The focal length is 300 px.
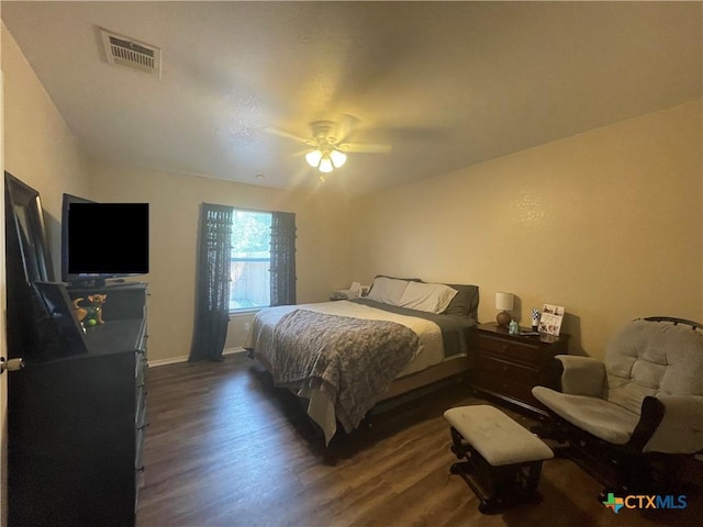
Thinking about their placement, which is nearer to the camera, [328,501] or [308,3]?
[308,3]

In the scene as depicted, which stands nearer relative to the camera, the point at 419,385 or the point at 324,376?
the point at 324,376

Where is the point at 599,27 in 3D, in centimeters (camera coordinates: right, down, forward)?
(117, -112, 141)

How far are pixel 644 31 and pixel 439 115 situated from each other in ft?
3.69

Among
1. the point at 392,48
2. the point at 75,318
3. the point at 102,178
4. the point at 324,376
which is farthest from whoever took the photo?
the point at 102,178

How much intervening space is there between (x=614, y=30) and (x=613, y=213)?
156 cm

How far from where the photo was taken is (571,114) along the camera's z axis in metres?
2.27

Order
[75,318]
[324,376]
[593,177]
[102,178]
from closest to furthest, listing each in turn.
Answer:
[75,318], [324,376], [593,177], [102,178]

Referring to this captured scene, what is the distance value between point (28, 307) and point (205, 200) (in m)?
3.08

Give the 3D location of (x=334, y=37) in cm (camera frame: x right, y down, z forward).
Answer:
(-8, -112, 148)

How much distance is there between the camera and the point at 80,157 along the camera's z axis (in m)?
2.91

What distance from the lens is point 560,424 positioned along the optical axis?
7.17 ft

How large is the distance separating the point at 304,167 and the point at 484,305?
2.72 meters

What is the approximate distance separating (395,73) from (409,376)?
2.32 meters

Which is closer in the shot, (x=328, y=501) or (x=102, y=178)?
(x=328, y=501)

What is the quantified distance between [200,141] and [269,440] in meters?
2.66

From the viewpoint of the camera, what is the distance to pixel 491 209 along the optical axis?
334 cm

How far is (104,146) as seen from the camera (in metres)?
2.92

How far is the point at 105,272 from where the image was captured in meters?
1.95

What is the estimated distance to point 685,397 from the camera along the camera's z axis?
65.1 inches

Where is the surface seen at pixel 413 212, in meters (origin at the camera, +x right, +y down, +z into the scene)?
(0.90, -0.74, 4.32)

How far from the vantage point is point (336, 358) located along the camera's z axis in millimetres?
2172

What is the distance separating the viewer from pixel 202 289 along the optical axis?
398cm
